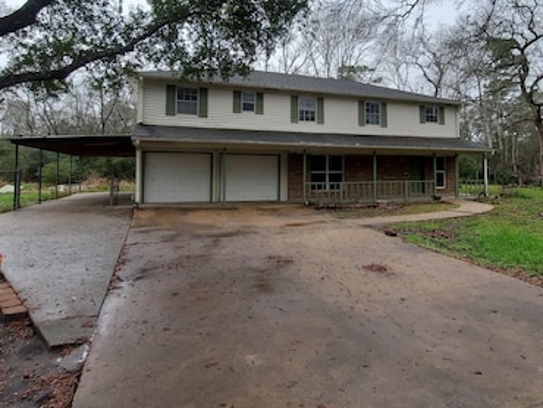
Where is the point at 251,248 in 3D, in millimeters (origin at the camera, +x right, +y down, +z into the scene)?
(-329, 755, 7246)

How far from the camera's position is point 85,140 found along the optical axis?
12.0 meters

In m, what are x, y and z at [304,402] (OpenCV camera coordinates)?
(0.24, 1.26, 2.67)

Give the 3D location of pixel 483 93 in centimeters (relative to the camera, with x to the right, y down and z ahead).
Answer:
(1486, -780, 2408)

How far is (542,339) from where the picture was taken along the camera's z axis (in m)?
3.44

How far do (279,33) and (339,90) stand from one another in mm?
7875

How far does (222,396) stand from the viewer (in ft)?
9.09

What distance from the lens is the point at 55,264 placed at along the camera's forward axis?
636 cm

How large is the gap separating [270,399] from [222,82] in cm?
1205

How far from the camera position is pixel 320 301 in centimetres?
452

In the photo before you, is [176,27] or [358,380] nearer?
[358,380]

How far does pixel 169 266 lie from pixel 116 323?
6.83 feet

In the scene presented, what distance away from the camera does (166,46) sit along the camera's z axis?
862 centimetres

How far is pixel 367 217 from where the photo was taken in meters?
11.2

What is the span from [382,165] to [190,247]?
35.4 feet

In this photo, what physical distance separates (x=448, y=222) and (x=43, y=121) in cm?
3187

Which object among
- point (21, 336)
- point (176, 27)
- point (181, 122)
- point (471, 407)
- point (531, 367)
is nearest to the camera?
point (471, 407)

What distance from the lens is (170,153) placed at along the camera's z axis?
44.3 feet

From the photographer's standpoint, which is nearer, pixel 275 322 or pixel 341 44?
pixel 275 322

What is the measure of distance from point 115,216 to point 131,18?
19.3 ft

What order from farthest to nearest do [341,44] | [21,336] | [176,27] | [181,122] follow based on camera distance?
[341,44] → [181,122] → [176,27] → [21,336]

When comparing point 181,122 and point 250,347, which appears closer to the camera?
point 250,347

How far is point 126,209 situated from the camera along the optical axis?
13.6 meters
